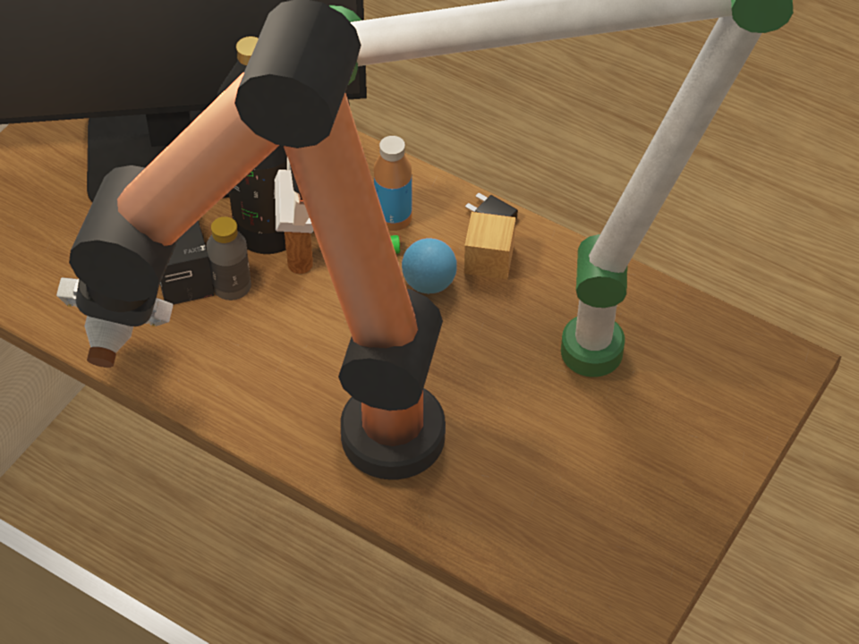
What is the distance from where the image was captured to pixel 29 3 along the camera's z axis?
2078 millimetres

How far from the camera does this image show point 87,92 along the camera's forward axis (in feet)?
7.219

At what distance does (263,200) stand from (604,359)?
44.8 centimetres

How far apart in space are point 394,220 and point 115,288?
0.548 meters

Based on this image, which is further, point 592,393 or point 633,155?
point 633,155

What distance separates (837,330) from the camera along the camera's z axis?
121.49 inches

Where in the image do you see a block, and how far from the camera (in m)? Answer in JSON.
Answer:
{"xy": [489, 245], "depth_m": 2.144}

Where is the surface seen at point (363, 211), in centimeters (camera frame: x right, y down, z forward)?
(-6.3, -10.6, 170.7)

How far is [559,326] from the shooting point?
213.8cm

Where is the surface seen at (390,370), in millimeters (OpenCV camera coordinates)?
(-41, 51, 1849)

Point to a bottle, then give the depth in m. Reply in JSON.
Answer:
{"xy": [228, 260], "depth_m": 2.101}

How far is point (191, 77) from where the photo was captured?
86.54 inches

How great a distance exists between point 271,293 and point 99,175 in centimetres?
29.4

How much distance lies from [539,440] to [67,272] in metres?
0.622

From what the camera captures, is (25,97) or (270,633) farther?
(270,633)

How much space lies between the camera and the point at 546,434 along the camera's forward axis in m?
2.043

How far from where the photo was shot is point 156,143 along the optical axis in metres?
2.298

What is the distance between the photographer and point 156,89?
7.247ft

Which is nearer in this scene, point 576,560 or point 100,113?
point 576,560
